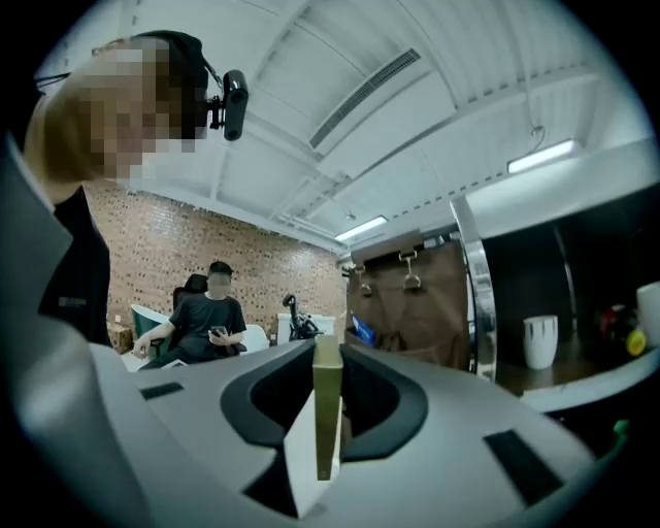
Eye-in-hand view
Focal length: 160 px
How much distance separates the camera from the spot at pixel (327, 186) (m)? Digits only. 2.41
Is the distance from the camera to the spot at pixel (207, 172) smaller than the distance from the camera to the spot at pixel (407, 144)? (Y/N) N
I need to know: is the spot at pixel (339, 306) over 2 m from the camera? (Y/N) Y
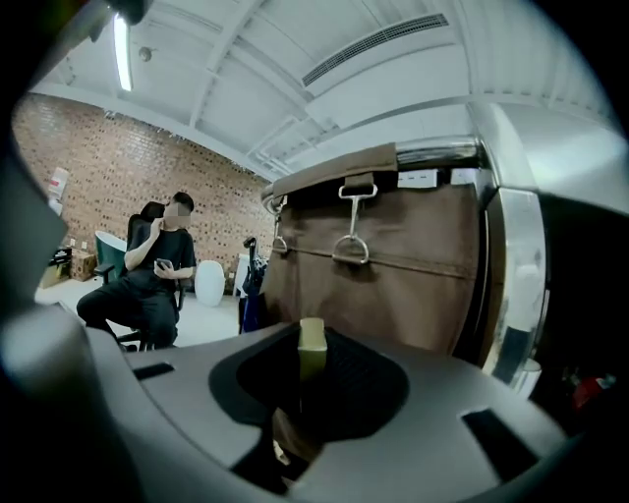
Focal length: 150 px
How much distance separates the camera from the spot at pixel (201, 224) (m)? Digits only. 2.09
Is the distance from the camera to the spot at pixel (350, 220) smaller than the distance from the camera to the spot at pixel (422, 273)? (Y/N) N
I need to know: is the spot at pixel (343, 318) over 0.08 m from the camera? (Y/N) Y
